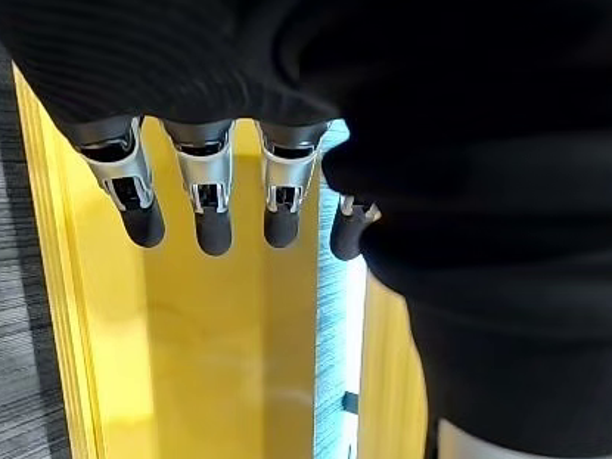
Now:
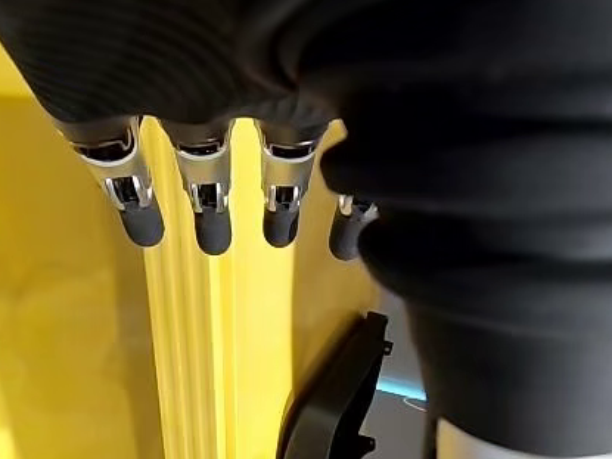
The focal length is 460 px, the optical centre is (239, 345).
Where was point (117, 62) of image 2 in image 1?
on the gripper
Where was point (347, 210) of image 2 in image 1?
on the gripper
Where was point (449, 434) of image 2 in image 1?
on the gripper
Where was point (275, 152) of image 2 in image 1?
on the gripper
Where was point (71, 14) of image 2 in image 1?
on the gripper
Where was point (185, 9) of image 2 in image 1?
on the gripper
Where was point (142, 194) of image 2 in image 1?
on the gripper
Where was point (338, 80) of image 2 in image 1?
on the gripper
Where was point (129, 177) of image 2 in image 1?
on the gripper
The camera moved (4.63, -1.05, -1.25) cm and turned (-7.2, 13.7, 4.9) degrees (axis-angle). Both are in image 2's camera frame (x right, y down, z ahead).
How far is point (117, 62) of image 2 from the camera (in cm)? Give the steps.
Match in image 1: it moves with the camera, so can't triangulate
Depth ≈ 7.4 cm
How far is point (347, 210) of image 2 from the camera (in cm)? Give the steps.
Match in image 1: it moves with the camera, so can't triangulate
Depth ≈ 15.0 cm
